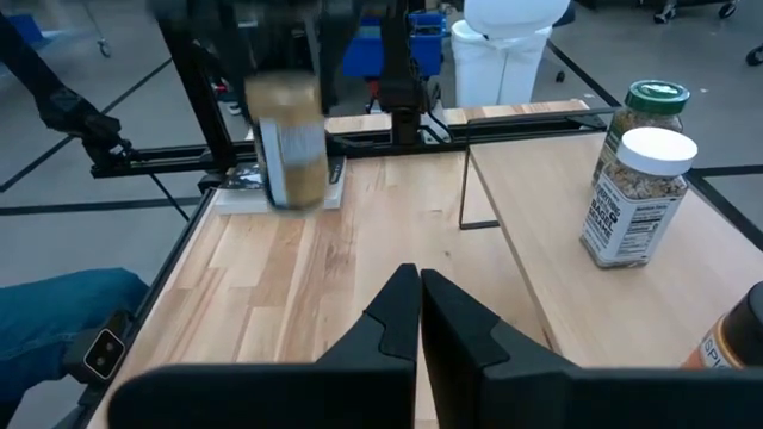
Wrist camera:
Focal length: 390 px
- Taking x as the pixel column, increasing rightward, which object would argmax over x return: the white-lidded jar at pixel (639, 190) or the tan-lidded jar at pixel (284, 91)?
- The white-lidded jar.
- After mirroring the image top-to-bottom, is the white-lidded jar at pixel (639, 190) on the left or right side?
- Right.
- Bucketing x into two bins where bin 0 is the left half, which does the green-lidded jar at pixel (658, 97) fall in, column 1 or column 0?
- Column 1.
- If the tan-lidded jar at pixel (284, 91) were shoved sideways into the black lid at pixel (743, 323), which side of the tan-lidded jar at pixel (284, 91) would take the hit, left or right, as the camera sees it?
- Right.
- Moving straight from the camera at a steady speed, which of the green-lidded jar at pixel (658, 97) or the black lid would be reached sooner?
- The black lid.
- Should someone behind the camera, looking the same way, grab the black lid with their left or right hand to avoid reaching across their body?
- Right.
